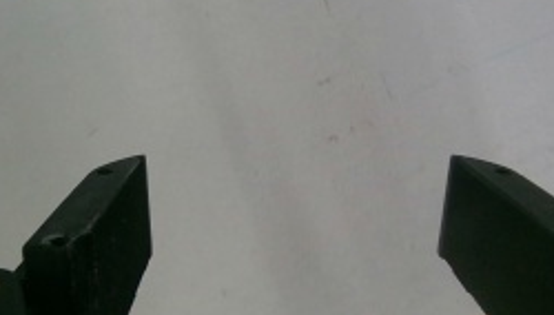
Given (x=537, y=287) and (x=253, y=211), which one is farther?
(x=253, y=211)

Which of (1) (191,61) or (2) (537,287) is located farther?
(1) (191,61)

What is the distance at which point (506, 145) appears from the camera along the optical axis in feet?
0.813

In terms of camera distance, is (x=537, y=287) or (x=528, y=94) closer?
(x=537, y=287)

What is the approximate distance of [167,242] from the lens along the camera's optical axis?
22.8 centimetres

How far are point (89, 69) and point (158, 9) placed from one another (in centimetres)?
4.2

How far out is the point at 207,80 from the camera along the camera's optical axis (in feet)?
0.735

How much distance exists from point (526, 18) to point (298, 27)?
0.372 ft

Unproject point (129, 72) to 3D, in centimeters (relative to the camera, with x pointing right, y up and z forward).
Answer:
(-6.8, 3.9, 21.9)

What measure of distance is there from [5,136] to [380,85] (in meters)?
0.177

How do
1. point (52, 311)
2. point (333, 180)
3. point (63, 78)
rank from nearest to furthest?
point (52, 311) < point (63, 78) < point (333, 180)

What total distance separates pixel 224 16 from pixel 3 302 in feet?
0.597

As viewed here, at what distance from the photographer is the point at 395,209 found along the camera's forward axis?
0.243 meters

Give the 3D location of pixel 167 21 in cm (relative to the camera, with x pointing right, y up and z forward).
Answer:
(-5.0, 6.3, 21.9)

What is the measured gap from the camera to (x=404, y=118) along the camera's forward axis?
0.239 meters

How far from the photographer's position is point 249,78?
22.7cm

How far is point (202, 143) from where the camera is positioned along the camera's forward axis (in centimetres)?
22.6

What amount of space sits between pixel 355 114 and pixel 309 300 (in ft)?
0.311

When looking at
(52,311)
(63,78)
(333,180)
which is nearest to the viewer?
(52,311)

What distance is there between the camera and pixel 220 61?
0.735 ft

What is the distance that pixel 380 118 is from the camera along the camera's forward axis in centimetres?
23.7

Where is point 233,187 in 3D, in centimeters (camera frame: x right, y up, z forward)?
(-2.1, -1.4, 23.0)
